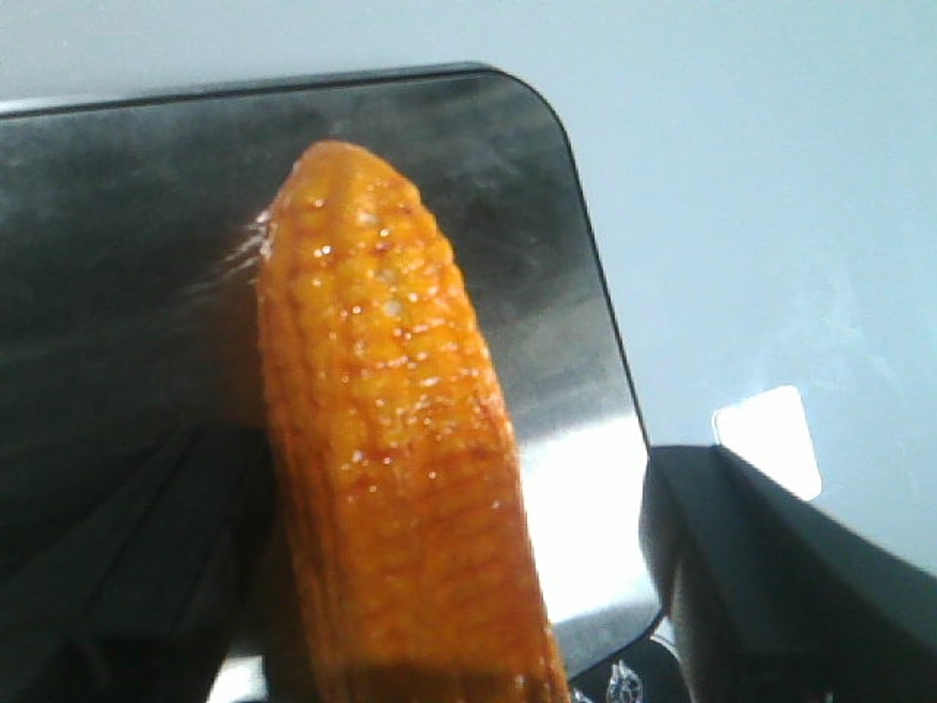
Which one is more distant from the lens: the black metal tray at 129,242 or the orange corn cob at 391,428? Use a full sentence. Between the black metal tray at 129,242 and the orange corn cob at 391,428, the greater distance from the camera belongs to the black metal tray.
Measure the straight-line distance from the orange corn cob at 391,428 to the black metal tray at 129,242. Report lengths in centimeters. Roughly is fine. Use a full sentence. The direct distance between the orange corn cob at 391,428 and the black metal tray at 129,242 works out to 6 cm.
